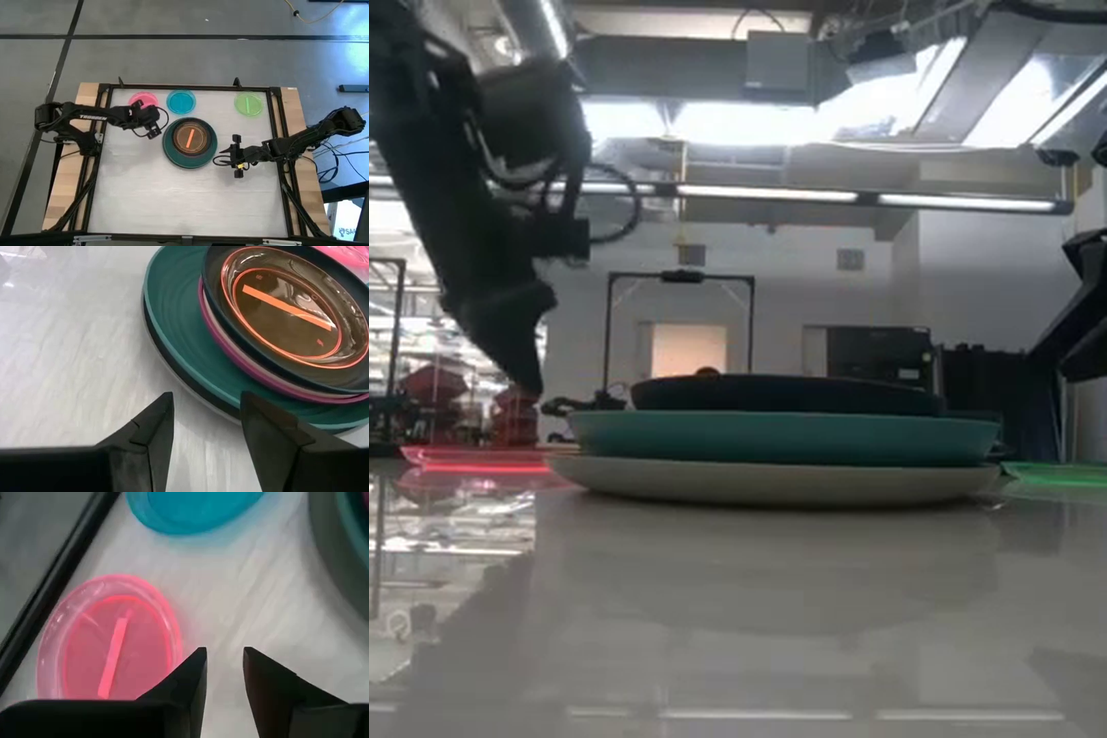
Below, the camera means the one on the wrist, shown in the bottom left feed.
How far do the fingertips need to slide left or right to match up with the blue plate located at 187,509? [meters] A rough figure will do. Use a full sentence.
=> Relative to the jaws, the side-to-side position of the blue plate located at 187,509 is 0.03 m left.
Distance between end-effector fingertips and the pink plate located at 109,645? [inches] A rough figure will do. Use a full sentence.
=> Measured from the fingertips, the pink plate located at 109,645 is 6 in away.
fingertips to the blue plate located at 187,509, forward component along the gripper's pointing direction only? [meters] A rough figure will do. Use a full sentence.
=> Along the tool axis, the blue plate located at 187,509 sits beyond the tool tip by 0.14 m.
